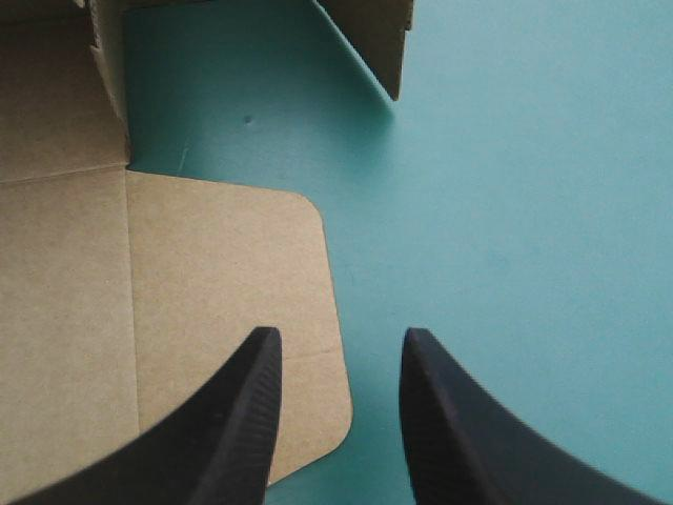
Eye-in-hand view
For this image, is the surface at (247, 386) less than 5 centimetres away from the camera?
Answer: no
